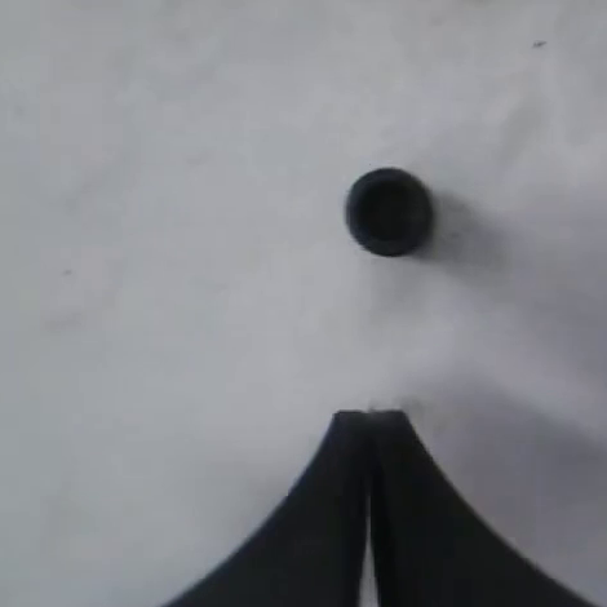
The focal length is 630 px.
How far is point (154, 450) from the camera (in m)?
0.166
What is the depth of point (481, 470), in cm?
15.7
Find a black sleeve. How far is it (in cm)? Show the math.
Pixel: (389, 211)
Edges: (345, 212), (434, 212)
Span in the image = 434 − 345 = 89 px
Physical span ≈ 1.8 cm
Distance = focal length × physical span / span in the image = 630 × 1.8 / 89 = 12.7 cm
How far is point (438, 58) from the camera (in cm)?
15.1
